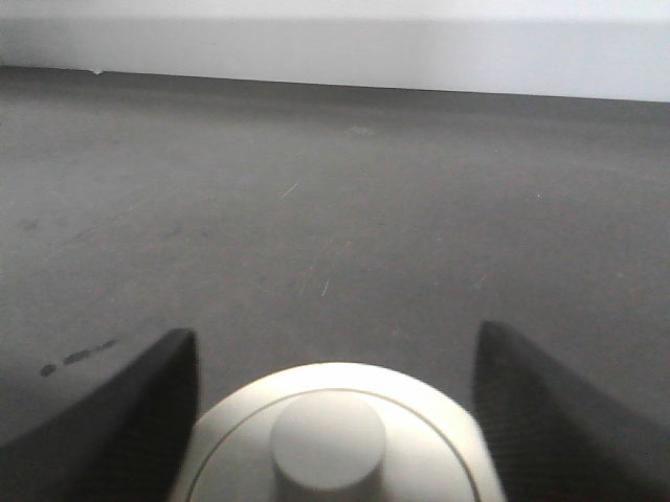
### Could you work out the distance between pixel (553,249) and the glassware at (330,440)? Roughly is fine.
11 in

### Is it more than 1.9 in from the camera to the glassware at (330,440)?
Yes

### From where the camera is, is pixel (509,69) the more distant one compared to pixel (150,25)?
No

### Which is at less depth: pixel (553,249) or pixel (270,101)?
Pixel (553,249)

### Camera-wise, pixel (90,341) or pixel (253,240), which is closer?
Pixel (90,341)

